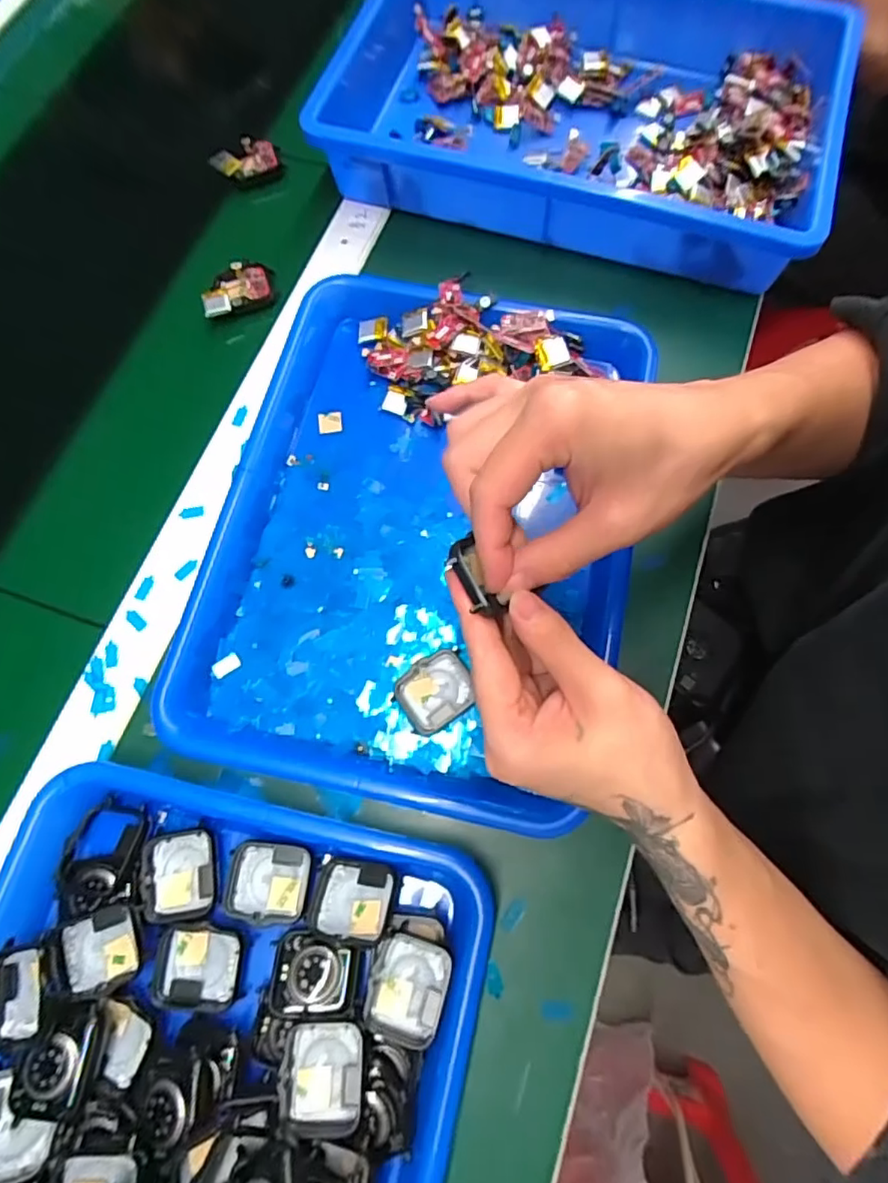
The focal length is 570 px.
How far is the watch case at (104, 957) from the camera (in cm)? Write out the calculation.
Edge pixels: (100, 909), (100, 996)
Physical size ≈ 4.4 cm
Size in the image = 996 − 909 = 87 px
Distance = focal length × physical size / size in the image = 570 × 4.4 / 87 = 28.8 cm
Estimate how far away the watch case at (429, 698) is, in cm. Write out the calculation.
Edge pixels: (402, 711), (468, 670)
Physical size ≈ 4.5 cm
Size in the image = √((468 − 402)² + (711 − 670)²) = 78 px
Distance = focal length × physical size / size in the image = 570 × 4.5 / 78 = 32.9 cm
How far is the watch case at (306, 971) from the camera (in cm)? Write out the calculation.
Edge pixels: (274, 975), (354, 975)
Physical size ≈ 4.0 cm
Size in the image = 354 − 274 = 80 px
Distance = focal length × physical size / size in the image = 570 × 4.0 / 80 = 28.5 cm
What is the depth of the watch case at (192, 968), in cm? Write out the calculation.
Edge pixels: (156, 974), (239, 973)
Physical size ≈ 4.2 cm
Size in the image = √((239 − 156)² + (974 − 973)²) = 83 px
Distance = focal length × physical size / size in the image = 570 × 4.2 / 83 = 28.8 cm
